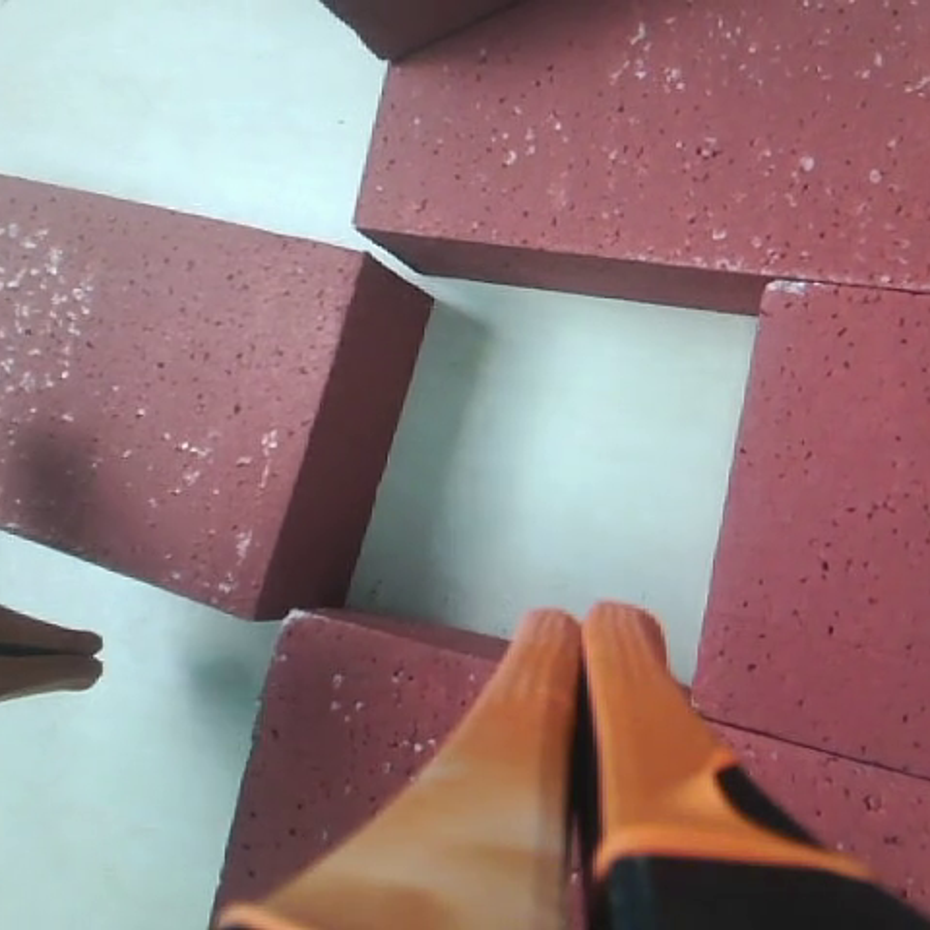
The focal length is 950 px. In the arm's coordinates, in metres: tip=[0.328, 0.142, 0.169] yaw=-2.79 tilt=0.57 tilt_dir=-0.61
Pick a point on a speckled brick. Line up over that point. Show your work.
Speckled brick: pixel (190, 378)
Spot straight below the gripper: (757, 597)
Error right in the image ≈ -0.184 m
Error up in the image ≈ 0.063 m
Image right, in the arm's axes = (cos(yaw), sin(yaw)) = (cos(-2.79), sin(-2.79)) = (-0.939, -0.344)
Image up, in the arm's axes = (-sin(yaw), cos(yaw)) = (0.344, -0.939)
Move = error right × image right + error up × image up = -0.184 × (-0.939, -0.344) + 0.063 × (0.344, -0.939) = (0.194, 0.004) m
Target = tip + move = (0.328, 0.142) + (0.194, 0.004) = (0.522, 0.146) m
Length of the move = √(0.194² + 0.004²) = 0.194 m
Lined up before moving (within 0.02 m)? 0.194 ≥ 0.02, so no
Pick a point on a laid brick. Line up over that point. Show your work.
Laid brick: pixel (396, 28)
Spot straight below the gripper: (757, 597)
Error right in the image ≈ -0.113 m
Error up in the image ≈ 0.172 m
Image right, in the arm's axes = (cos(yaw), sin(yaw)) = (cos(-2.79), sin(-2.79)) = (-0.939, -0.344)
Image up, in the arm's axes = (-sin(yaw), cos(yaw)) = (0.344, -0.939)
Move = error right × image right + error up × image up = -0.113 × (-0.939, -0.344) + 0.172 × (0.344, -0.939) = (0.165, -0.123) m
Target = tip + move = (0.328, 0.142) + (0.165, -0.123) = (0.493, 0.019) m
Length of the move = √(0.165² + (-0.123)²) = 0.206 m
Lined up before moving (within 0.02 m)? 0.206 ≥ 0.02, so no
